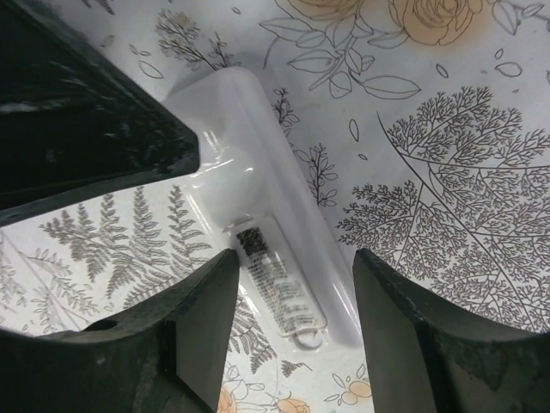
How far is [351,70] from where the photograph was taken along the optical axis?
137 mm

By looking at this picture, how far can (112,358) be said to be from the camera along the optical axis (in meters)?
0.052

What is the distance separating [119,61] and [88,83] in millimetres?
75

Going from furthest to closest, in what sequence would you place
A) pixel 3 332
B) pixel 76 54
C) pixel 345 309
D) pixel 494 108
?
pixel 345 309
pixel 494 108
pixel 76 54
pixel 3 332

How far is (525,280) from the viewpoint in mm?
150

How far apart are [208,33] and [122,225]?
10.3cm

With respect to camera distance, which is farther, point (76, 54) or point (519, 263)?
point (519, 263)

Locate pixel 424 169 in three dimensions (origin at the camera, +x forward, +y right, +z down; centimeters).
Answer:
(14.4, 5.9, -1.4)

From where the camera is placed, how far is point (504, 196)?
0.139 meters

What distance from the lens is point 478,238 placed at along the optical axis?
0.148 meters

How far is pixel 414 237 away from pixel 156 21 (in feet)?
0.447

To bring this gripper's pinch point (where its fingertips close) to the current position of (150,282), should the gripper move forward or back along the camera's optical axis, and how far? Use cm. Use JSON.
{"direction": "forward", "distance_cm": 5.3}

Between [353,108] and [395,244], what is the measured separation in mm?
61

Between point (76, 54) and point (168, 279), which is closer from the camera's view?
point (76, 54)

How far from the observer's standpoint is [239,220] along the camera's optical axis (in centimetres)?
14.8

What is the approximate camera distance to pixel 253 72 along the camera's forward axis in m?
0.146

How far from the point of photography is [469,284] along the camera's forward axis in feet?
0.515

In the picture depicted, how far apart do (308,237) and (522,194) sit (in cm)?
8.4

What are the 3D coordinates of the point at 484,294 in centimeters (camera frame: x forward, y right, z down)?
(15.7, 9.2, 3.9)

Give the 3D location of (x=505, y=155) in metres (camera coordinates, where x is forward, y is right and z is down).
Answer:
(0.134, 0.087, -0.019)

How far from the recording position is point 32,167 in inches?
3.51

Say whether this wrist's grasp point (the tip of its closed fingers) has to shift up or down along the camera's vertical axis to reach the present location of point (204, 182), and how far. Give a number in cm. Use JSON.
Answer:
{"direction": "up", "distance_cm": 2.9}

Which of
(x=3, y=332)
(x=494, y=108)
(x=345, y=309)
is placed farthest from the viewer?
(x=345, y=309)

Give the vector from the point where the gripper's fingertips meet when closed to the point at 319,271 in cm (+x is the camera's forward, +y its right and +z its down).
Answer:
(0.1, 1.0, 0.6)

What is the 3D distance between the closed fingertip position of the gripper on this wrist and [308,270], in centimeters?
0.8

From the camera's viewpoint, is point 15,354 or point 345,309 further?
point 345,309

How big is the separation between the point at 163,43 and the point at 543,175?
0.510 feet
